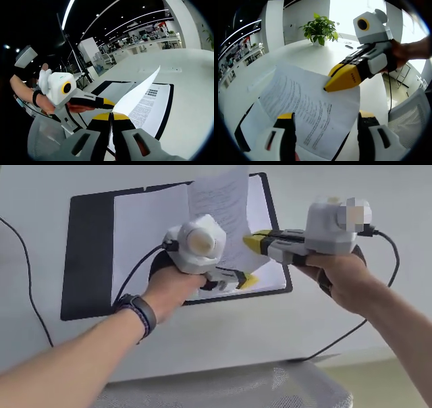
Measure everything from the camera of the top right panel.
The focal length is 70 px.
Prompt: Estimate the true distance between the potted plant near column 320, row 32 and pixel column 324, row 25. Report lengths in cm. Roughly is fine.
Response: 8 cm

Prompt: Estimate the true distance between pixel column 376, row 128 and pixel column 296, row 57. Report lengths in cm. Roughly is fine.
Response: 52 cm

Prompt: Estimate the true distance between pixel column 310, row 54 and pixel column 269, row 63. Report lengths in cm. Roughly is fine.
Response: 33 cm

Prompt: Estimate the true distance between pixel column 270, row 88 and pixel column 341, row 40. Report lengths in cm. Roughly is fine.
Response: 135 cm

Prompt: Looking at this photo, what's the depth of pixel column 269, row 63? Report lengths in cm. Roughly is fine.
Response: 40 cm

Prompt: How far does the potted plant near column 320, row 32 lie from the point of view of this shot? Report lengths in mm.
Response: 538 mm

